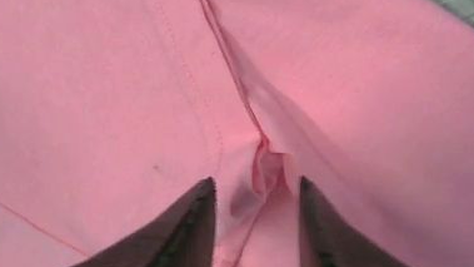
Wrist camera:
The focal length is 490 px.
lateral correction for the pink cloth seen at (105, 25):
left
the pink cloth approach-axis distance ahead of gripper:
8.1cm
